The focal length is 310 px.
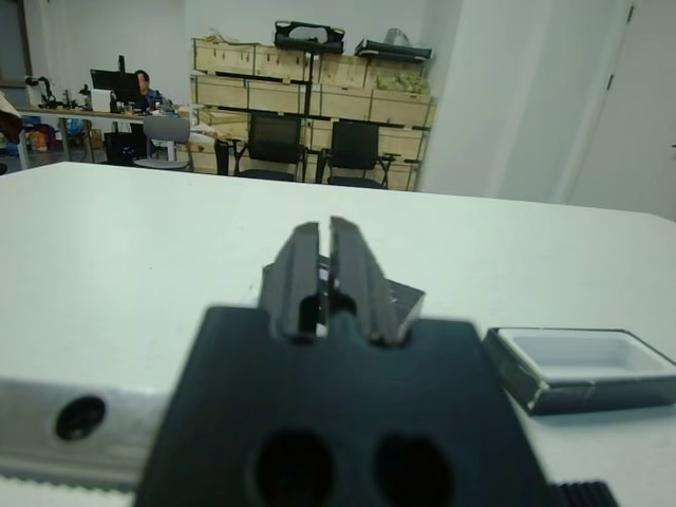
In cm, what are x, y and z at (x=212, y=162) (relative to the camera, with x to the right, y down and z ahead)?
(-84.2, -73.6, 246.4)

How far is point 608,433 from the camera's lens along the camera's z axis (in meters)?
0.147

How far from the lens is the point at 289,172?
8.251 feet

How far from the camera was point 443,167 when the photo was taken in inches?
98.68

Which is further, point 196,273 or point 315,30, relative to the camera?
point 315,30

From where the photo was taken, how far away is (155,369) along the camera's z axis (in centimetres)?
16.5

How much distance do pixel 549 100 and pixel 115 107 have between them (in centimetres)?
349.4

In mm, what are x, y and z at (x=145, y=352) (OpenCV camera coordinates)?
(-98, 55, 175)

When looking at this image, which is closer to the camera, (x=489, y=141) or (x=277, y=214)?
(x=277, y=214)

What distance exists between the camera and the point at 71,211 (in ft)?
1.230

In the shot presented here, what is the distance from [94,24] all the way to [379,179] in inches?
127.15

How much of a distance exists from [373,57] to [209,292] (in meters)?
2.792

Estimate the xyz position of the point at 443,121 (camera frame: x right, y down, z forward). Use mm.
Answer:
(953, -1026, 2400)

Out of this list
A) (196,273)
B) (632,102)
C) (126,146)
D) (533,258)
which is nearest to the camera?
(196,273)

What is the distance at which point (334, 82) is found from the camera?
250.7 centimetres

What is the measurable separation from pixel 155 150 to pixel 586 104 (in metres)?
3.409

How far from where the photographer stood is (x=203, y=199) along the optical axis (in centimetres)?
48.7

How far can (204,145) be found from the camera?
2.426 meters

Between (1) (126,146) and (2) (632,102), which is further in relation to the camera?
(1) (126,146)

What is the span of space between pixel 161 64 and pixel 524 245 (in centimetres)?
380.6

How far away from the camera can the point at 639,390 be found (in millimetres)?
155

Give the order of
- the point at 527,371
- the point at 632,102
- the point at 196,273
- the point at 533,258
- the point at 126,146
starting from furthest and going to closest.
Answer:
1. the point at 126,146
2. the point at 632,102
3. the point at 533,258
4. the point at 196,273
5. the point at 527,371

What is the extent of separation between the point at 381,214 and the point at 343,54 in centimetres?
248.8
